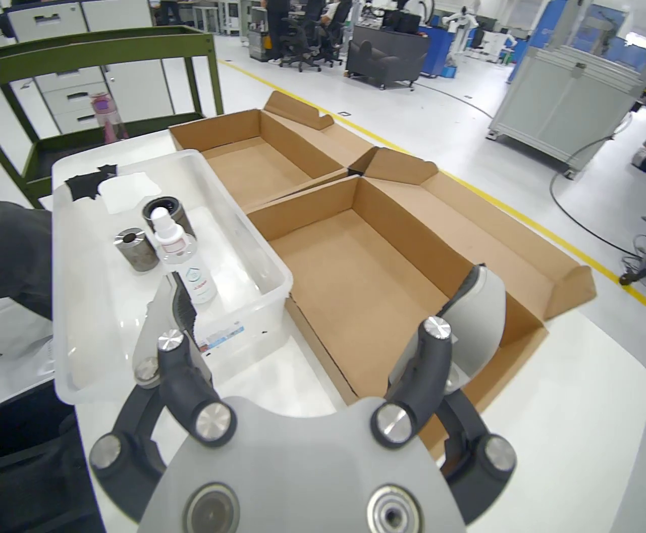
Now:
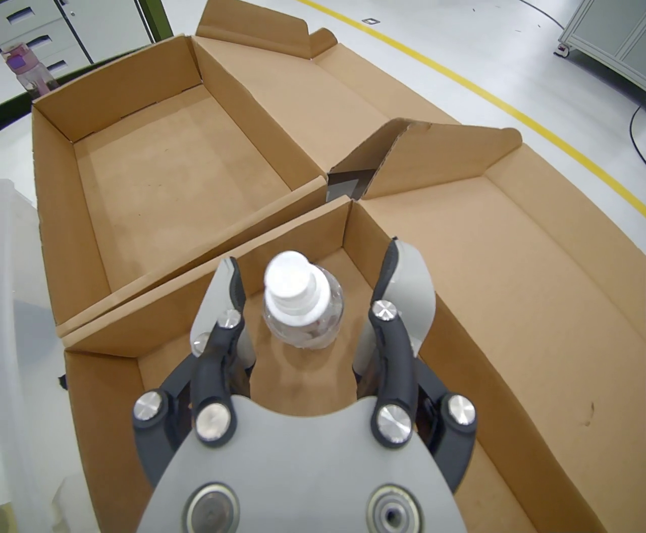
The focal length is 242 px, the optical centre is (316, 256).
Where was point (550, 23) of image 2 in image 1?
[482, 115]
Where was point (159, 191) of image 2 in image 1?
[246, 183]
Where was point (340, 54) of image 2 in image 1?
[336, 129]
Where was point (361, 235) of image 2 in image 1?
[363, 195]
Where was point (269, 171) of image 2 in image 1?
[307, 178]
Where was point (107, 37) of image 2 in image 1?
[136, 103]
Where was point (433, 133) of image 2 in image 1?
[391, 153]
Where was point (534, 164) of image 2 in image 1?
[445, 179]
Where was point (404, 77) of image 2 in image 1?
hidden
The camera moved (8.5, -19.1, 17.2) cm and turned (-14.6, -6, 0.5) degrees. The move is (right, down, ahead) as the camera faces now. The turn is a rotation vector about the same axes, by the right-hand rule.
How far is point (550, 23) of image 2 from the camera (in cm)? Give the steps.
Same point in image 1: (482, 115)
Lens distortion: too large to triangulate
Estimated depth ≈ 207.9 cm
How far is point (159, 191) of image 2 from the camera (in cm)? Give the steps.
Same point in image 1: (246, 183)
Lens distortion: small
With the camera's turn undone = (246, 183) rotated by (14.6, 6, -0.5) degrees = (265, 112)
Disparity in x = 265 - 159 = 106 px
Pixels from centre = 265 - 316 = -51 px
Depth = (focal length × move right - pixels from centre × move ahead) / disparity = (242 × 8.5 - (-51) × 17.2) / 106 = (2057 - (-877.2)) / 106 = 2934.2 / 106 = 27.7 cm
